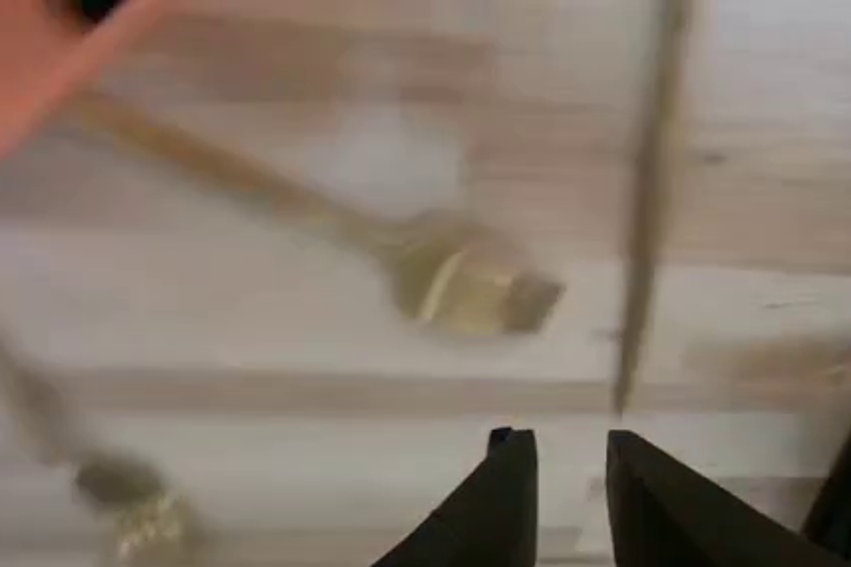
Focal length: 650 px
Query: What's the vertical misalignment between the gripper heading and the gold handle located at x=647, y=199, seen in the wrist cam? (in centimetres) Leave out the unit. Use signs: + is down.
Result: -3.2
Query: How far should the hand move laterally to line up with the gold handle located at x=647, y=199? (in centimetres) Leave out the unit. Count right as positive.
Result: 2.4
Query: If the gripper moves 6 cm in the direction it points, is it still short of the gold handle located at x=647, y=199, or not? True or false?
Result: true
